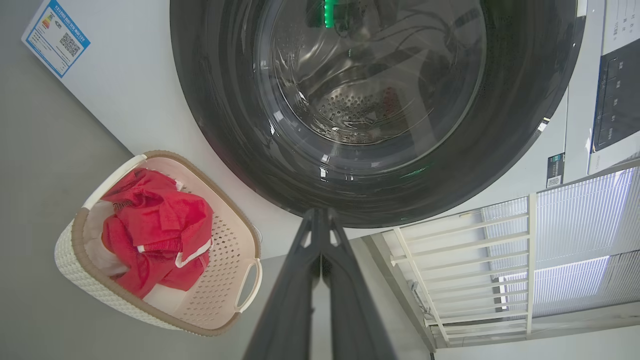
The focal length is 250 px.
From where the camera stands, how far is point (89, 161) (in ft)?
1.33

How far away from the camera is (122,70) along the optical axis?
13.78 inches

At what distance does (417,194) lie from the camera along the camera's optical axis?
41.4cm

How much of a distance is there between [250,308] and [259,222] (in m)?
0.29

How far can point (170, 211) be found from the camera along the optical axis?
0.39 meters

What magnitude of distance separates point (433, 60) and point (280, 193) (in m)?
0.32

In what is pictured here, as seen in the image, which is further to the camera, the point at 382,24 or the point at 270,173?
the point at 270,173

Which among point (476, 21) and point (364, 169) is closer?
point (476, 21)

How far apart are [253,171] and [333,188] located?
15.0 centimetres

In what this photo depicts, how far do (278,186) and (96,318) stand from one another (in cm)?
36.0

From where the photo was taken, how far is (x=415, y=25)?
0.31m

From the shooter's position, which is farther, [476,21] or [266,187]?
[266,187]

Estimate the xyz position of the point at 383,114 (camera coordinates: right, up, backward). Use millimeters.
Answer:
(104, 124, -398)

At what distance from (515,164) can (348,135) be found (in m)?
0.27

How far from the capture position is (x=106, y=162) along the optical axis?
1.415 feet

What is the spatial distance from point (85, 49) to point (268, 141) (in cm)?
29.6

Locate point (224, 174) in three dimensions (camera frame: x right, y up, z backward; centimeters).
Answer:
(-18.8, 2.9, -47.1)

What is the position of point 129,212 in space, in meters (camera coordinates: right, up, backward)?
(-0.300, -0.036, -0.369)

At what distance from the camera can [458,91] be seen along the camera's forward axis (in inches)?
13.40

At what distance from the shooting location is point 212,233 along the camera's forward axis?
1.784ft

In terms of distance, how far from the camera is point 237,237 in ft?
1.78
